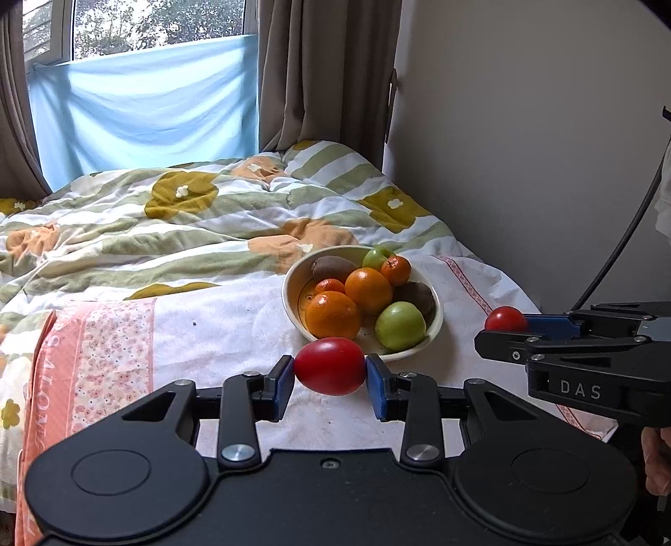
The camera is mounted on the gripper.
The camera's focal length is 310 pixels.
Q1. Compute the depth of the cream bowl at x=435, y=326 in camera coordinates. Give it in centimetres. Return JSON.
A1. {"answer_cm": 35.1}

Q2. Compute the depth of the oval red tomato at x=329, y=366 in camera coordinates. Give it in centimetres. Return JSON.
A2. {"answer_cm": 14.4}

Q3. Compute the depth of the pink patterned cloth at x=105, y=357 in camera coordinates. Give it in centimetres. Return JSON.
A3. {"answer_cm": 30.2}

